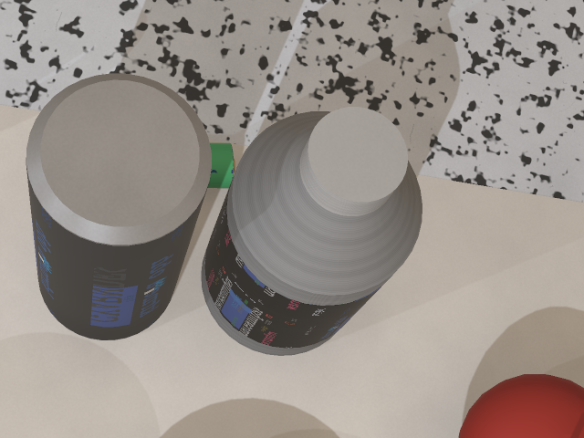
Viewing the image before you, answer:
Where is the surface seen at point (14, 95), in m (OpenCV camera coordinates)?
(-0.113, -0.050, 0.472)

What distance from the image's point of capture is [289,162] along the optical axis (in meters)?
0.357

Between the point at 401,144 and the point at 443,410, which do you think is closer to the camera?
the point at 401,144

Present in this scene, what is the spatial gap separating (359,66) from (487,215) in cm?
8.5

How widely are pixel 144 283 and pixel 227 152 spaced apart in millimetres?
102

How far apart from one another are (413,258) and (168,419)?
0.397 feet

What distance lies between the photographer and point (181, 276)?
18.14 inches

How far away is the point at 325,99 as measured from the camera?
497 mm

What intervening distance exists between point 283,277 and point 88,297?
6.8 centimetres

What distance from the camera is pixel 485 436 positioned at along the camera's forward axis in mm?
417

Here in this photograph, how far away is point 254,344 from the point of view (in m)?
0.448

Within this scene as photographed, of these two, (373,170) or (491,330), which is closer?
(373,170)

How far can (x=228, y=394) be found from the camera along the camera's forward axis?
0.449 m

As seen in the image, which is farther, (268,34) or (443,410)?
(268,34)

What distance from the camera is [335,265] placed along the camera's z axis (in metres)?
0.361

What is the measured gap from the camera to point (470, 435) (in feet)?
1.393

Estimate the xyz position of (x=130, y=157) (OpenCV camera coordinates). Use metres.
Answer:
(-0.046, -0.018, 0.330)
